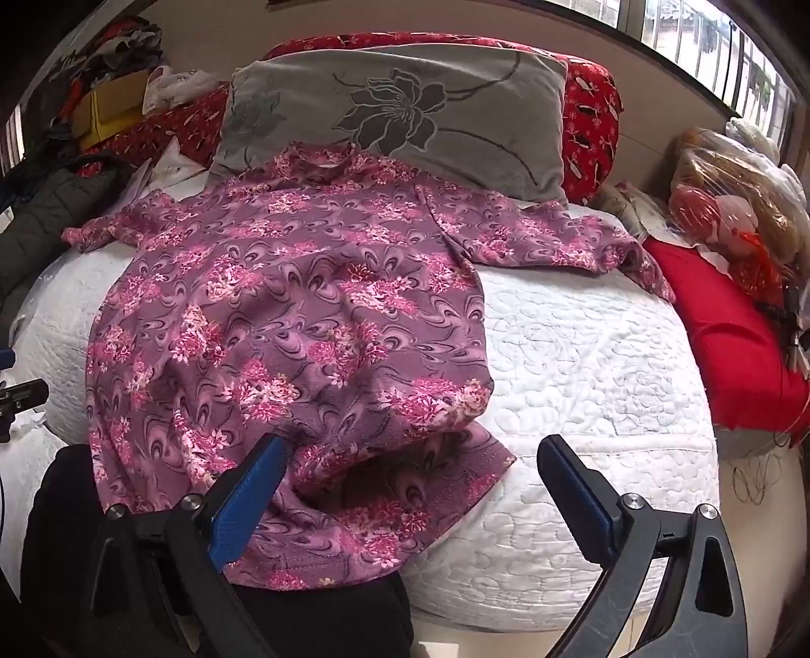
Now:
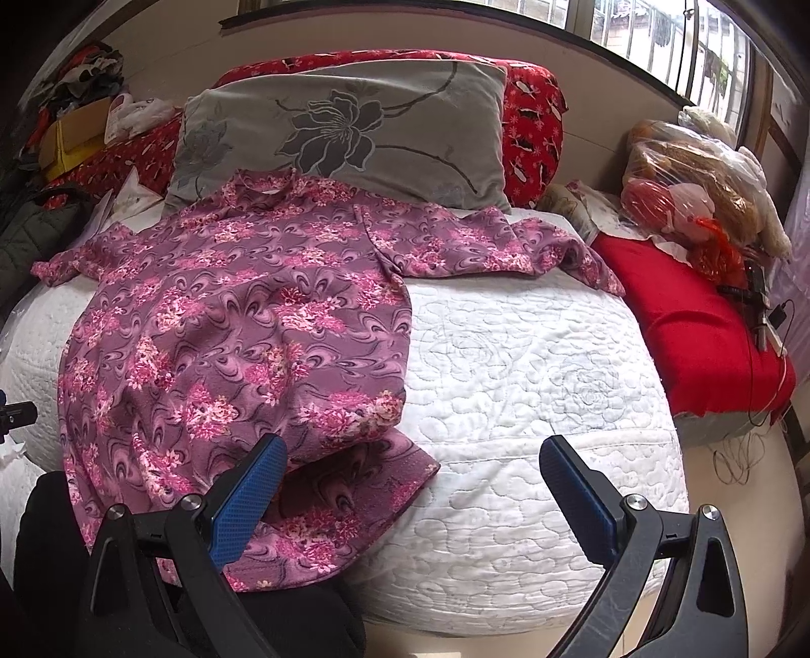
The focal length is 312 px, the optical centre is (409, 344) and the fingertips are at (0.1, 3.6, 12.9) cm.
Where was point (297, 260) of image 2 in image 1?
[360, 236]
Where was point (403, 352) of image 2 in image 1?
[481, 339]
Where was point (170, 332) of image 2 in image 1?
[222, 302]
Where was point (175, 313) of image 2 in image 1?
[227, 282]
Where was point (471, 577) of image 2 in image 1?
[527, 573]
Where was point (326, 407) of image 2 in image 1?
[410, 393]
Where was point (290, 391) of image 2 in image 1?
[365, 373]
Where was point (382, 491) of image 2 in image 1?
[457, 483]
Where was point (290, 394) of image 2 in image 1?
[365, 376]
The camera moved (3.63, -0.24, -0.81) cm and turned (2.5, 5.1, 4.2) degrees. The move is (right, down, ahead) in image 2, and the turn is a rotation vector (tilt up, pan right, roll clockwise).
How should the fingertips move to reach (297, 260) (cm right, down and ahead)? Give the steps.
Match in image 1: (360, 236)
Lens distortion: too large to triangulate
Estimated depth ≈ 31.3 cm
Right of the camera ≈ -12.1 cm
Down from the camera ≈ -9.1 cm
From the fingertips = (right, down, depth) - fingertips = (-12.1, -9.1, 31.3) - (0.1, 3.6, 12.9) = (-12.2, -12.7, 18.4) cm
Would the fingertips close on that exact spot? no
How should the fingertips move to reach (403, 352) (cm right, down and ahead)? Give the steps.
Match in image 1: (481, 339)
Lens distortion: small
Corrected for the turn = (481, 339) rotated by (-2.5, -5.1, -4.2) degrees = (452, 348)
Shift in x = 452 - 403 = 49 px
Pixels from centre = 452 - 409 = 43 px
Depth = (focal length × move right - pixels from centre × move ahead) / shift = (312 × 3.63 - 43 × (-0.81)) / 49 = (1132.56 - (-34.83)) / 49 = 1167.39 / 49 = 23.8 cm
Right of the camera = (x - centre x) × depth / focal length = (403 - 409) × 23.8 / 312 = -0.5 cm
Down from the camera = (y - centre y) × depth / focal length = (352 - 344) × 23.8 / 312 = 0.6 cm
From the fingertips = (right, down, depth) - fingertips = (-0.5, 0.6, 23.8) - (0.1, 3.6, 12.9) = (-0.6, -3.0, 10.9) cm
Would the fingertips close on that exact spot? no
